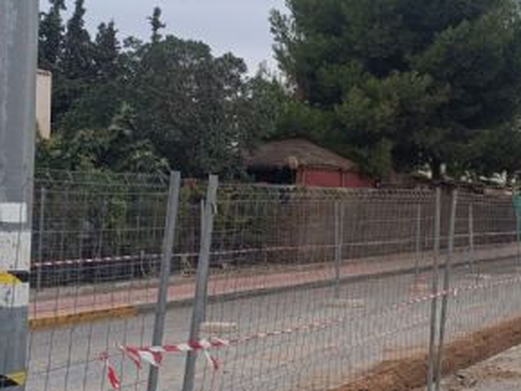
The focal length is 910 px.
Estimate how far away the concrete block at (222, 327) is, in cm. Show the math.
Edge pixels: (201, 327), (238, 329)
True size ~ 38.5 cm
Size in the image = sqrt((238 - 201)**2 + (329 - 327)**2) = 37 px
Distance from the camera = focal length * true size / size in the image = 910 * 38.5 / 37 = 946.9 cm
